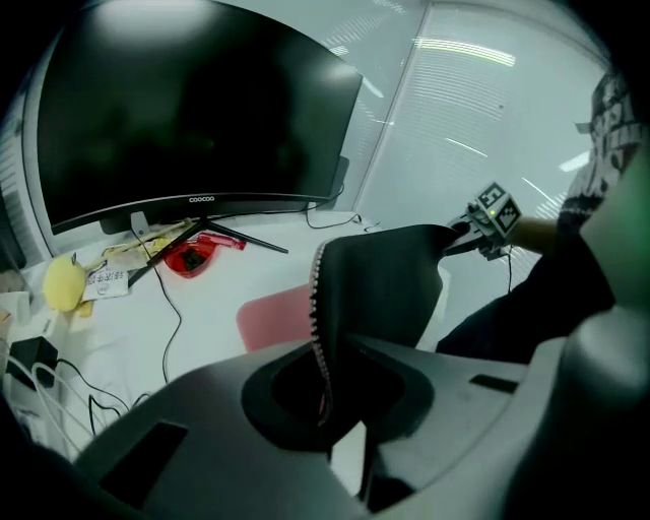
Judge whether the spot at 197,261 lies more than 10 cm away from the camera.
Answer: Yes.
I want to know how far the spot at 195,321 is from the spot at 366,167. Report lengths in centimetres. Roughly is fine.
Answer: That's roughly 89 cm.
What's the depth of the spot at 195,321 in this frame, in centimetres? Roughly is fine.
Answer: About 16 cm.
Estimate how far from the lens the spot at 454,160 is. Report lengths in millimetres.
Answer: 478 mm, roughly.
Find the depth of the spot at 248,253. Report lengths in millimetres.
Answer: 312 mm.
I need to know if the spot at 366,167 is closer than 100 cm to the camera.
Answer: Yes.
